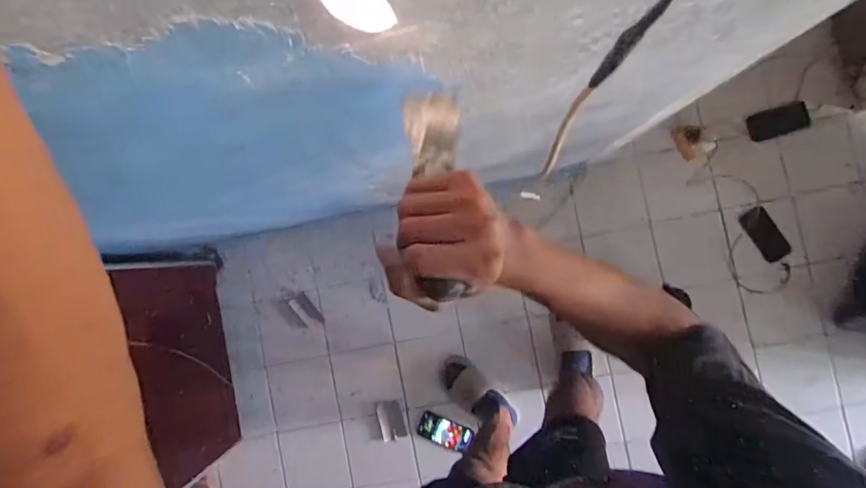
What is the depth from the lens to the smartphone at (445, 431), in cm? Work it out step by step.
Edges: (418, 421), (470, 443)
Real span across the view ≈ 17.1 cm
Span in the image = √((470 − 418)² + (443 − 421)²) = 56 px
Focal length ≈ 470 px
Depth = focal length × real span ÷ span in the image = 470 × 17.1 ÷ 56 = 143.5 cm
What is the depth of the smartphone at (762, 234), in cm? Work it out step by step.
Edges: (747, 209), (781, 259)
Real span across the view ≈ 17.4 cm
Span in the image = √((781 − 747)² + (259 − 209)²) = 60 px
Depth = focal length × real span ÷ span in the image = 470 × 17.4 ÷ 60 = 136.3 cm
